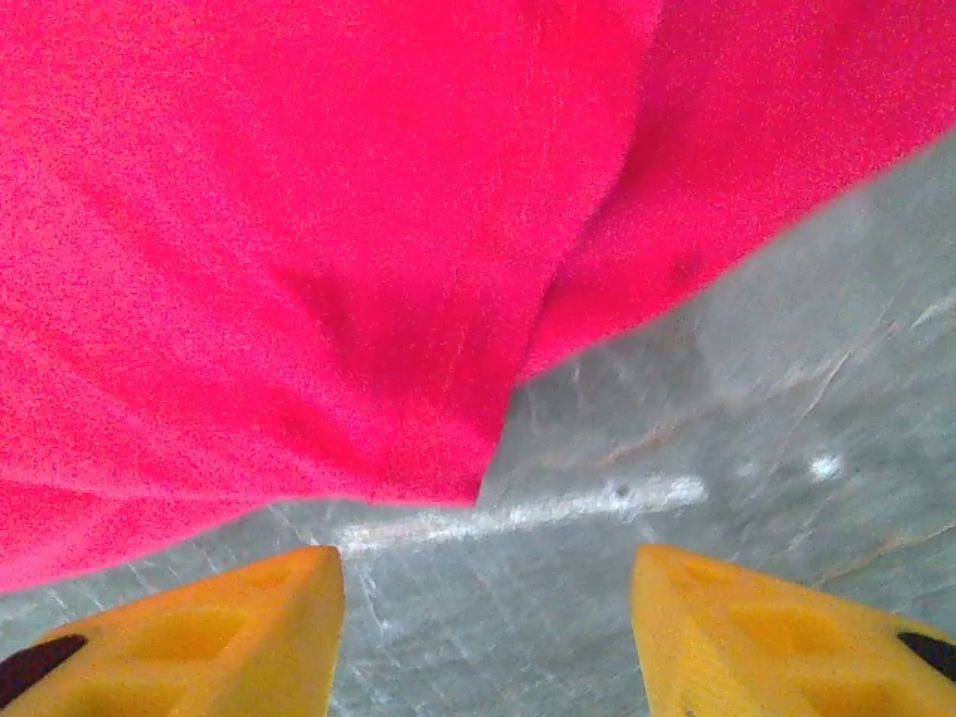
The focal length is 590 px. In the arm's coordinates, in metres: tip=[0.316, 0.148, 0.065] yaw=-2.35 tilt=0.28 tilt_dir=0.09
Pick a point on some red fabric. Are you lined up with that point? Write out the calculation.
Red fabric: pixel (300, 227)
Where the gripper would land: (531, 444)
Error right in the image ≈ -0.042 m
Error up in the image ≈ 0.053 m
Image right, in the arm's axes = (cos(yaw), sin(yaw)) = (cos(-2.35), sin(-2.35)) = (-0.703, -0.711)
Image up, in the arm's axes = (-sin(yaw), cos(yaw)) = (0.711, -0.703)
Move = error right × image right + error up × image up = -0.042 × (-0.703, -0.711) + 0.053 × (0.711, -0.703) = (0.067, -0.007) m
Goal = tip + move = (0.316, 0.148) + (0.067, -0.007) = (0.383, 0.141) m
Length of the move = √(0.067² + (-0.007)²) = 0.067 m
Lined up (within 0.02 m)? 0.067 ≥ 0.02, so no
